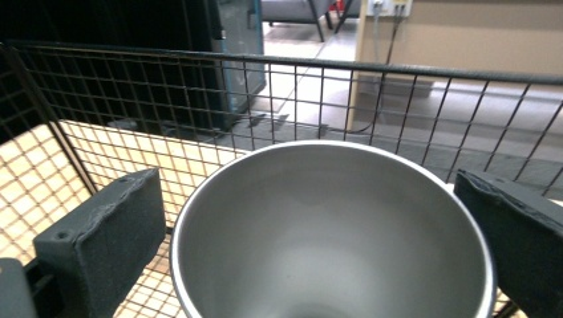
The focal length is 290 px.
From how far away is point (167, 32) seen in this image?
3.775 ft

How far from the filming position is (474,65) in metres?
1.221

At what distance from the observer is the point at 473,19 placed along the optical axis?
1.128m

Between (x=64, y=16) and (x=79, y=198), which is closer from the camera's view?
(x=79, y=198)

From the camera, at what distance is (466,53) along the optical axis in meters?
1.202

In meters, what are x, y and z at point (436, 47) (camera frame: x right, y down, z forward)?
(0.660, -0.476, 1.219)

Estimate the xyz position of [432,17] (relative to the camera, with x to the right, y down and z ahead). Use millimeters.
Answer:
(614, -573, 1163)

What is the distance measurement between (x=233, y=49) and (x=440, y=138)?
1.202 m

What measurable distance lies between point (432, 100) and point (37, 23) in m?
2.031

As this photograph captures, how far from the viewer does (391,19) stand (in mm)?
1196

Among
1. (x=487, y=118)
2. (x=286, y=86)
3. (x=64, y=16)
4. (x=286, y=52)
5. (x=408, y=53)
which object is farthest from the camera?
(x=286, y=52)

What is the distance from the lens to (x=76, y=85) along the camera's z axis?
42.35 inches

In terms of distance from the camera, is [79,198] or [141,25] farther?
[141,25]

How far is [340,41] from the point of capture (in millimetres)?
2913

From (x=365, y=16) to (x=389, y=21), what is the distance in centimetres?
10.2

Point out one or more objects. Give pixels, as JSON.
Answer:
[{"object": "steel cup", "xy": [332, 232]}]

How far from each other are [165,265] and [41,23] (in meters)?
1.176

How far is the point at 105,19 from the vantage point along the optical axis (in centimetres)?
111.6
